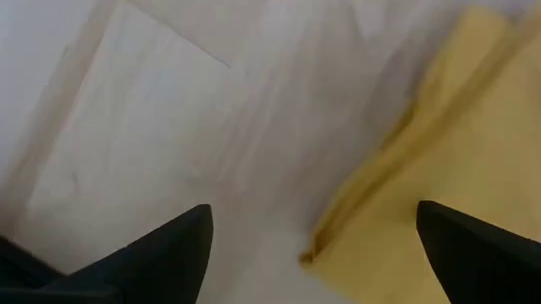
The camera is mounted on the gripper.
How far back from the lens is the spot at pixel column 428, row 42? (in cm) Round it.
The z-distance from the camera to the spot at pixel column 428, row 42 is 11 cm.

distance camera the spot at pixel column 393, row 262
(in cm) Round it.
The photo places the spot at pixel column 393, row 262 at a depth of 12 cm.

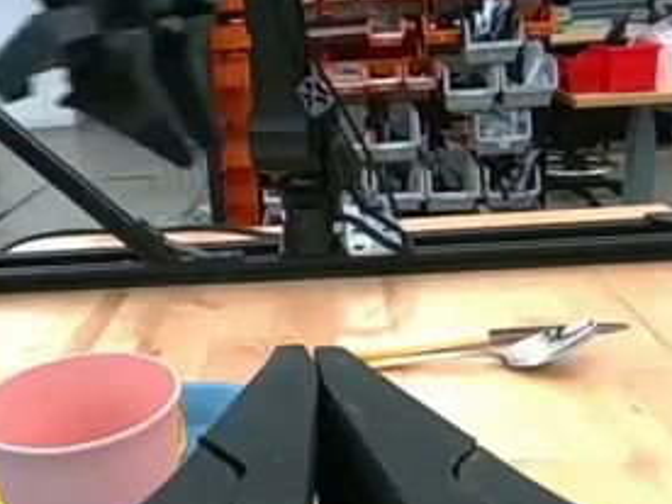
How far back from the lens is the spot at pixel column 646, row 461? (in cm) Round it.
The z-distance from the camera to the spot at pixel column 646, row 461 is 45 cm.

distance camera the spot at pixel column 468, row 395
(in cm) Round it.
The photo places the spot at pixel column 468, row 395 at a depth of 53 cm.

